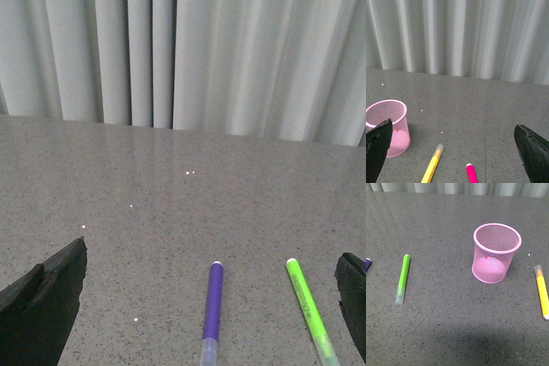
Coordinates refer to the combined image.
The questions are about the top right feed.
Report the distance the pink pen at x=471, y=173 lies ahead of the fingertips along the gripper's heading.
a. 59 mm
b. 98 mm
b. 98 mm
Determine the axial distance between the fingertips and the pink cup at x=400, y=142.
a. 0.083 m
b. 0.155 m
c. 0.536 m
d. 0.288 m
b. 0.155 m
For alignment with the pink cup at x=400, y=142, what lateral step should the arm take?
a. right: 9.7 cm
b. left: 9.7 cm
b. left: 9.7 cm
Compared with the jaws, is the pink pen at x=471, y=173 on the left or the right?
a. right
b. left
a. right
